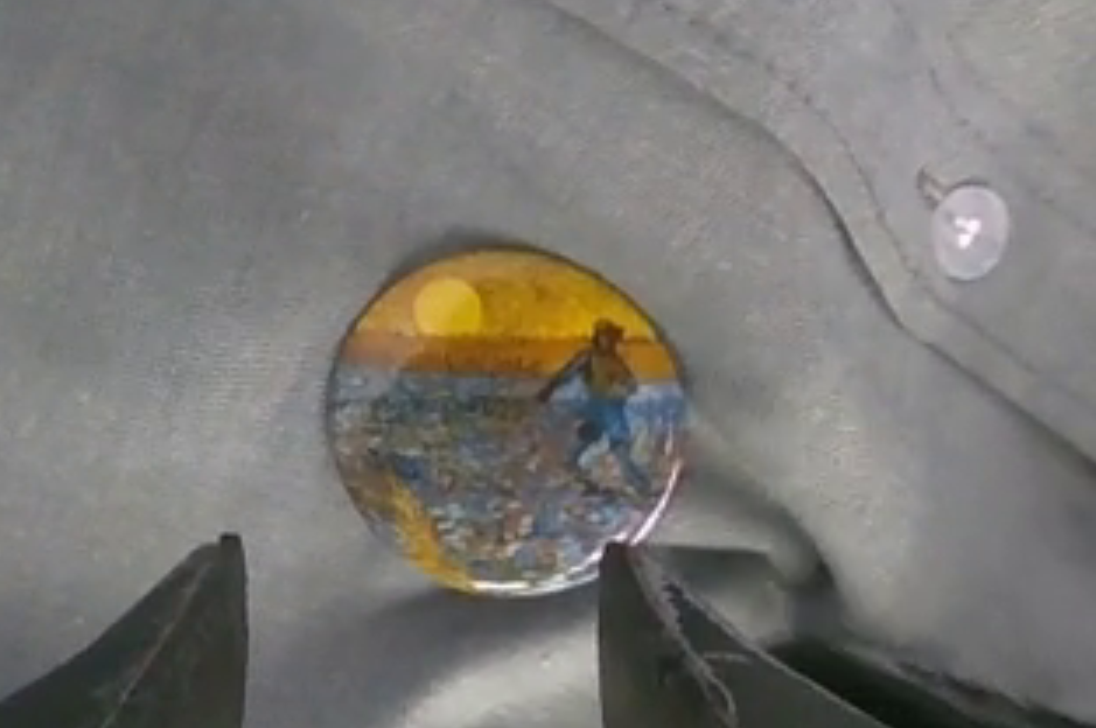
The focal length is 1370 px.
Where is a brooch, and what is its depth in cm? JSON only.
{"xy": [502, 425], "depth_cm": 16.5}
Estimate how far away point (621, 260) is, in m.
0.153
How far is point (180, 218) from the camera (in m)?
0.153
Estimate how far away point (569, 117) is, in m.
0.144
